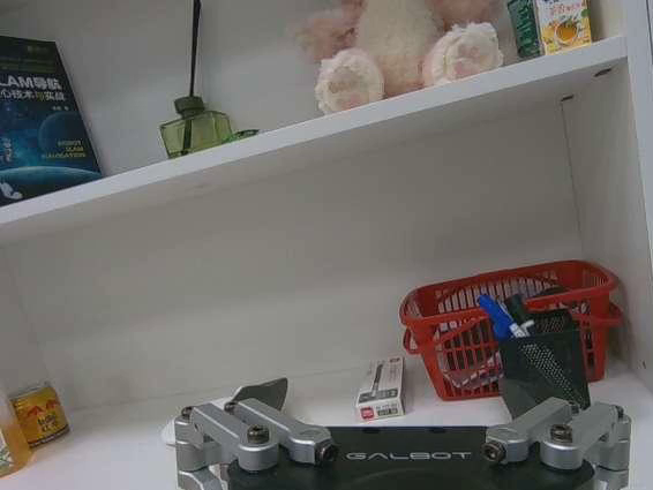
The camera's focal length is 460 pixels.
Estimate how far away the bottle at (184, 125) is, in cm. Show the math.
True size ≈ 9.6 cm
Edge pixels: (160, 132), (225, 114)
Size in pixels = √((225 − 160)² + (132 − 114)²) = 67 px
Depth = focal length × true size ÷ size in pixels = 460 × 9.6 ÷ 67 = 65.9 cm
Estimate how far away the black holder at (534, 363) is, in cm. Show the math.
True size ≈ 6.8 cm
Edge pixels: (503, 368), (582, 357)
Size in pixels = √((582 − 503)² + (368 − 357)²) = 80 px
Depth = focal length × true size ÷ size in pixels = 460 × 6.8 ÷ 80 = 39.1 cm
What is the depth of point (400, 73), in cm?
49.3
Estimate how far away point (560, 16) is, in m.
0.407
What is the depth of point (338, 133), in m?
0.425
